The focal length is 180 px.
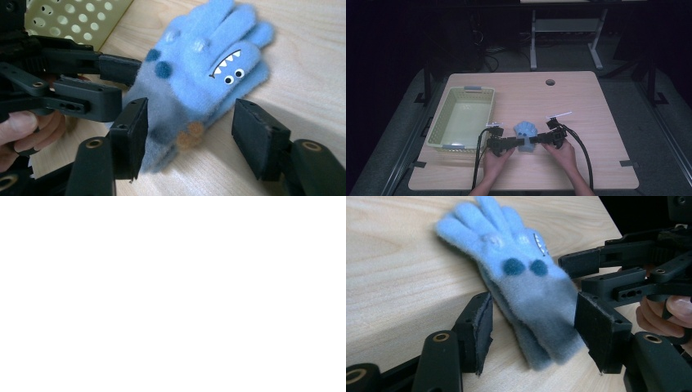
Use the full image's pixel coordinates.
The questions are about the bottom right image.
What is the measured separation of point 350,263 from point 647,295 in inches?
6.99

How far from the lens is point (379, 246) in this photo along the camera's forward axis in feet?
0.302

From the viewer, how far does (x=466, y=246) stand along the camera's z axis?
0.355ft

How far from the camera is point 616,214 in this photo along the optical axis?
0.433 metres

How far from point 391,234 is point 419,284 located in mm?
32

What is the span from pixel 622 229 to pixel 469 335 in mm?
495

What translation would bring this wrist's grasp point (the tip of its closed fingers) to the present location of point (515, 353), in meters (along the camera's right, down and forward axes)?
(-0.012, 0.032, 0.003)

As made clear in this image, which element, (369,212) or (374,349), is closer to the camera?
(374,349)

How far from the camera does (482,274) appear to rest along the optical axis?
0.380 feet

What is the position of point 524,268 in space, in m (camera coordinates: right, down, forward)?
(0.003, -0.016, 0.113)

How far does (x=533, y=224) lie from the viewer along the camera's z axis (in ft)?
0.630

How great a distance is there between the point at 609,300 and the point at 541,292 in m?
0.041

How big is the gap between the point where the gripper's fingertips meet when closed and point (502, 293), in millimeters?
22

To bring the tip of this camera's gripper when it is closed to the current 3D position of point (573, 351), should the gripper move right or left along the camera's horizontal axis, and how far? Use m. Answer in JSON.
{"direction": "right", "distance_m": 0.024}

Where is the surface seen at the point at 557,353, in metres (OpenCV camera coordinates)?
(0.023, 0.036, 0.107)

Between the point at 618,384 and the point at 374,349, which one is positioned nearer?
the point at 374,349

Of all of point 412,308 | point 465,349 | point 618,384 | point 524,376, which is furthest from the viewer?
point 618,384

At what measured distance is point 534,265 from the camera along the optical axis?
11.7 centimetres

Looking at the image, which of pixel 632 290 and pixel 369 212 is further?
pixel 632 290

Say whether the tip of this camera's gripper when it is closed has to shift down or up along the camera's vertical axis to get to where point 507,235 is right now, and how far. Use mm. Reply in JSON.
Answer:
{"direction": "up", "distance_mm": 49}

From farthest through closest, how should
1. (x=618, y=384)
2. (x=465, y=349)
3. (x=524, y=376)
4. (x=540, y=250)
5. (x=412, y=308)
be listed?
(x=618, y=384) → (x=540, y=250) → (x=524, y=376) → (x=412, y=308) → (x=465, y=349)

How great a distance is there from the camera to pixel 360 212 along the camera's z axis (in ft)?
0.304

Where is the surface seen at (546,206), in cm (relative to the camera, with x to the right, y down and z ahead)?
(3.5, -11.2, 22.7)

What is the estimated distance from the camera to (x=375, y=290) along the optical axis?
8.4 cm

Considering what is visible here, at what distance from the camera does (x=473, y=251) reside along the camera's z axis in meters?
0.108

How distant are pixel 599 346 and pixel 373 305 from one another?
4.02 inches

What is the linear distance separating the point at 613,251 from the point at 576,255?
0.120ft
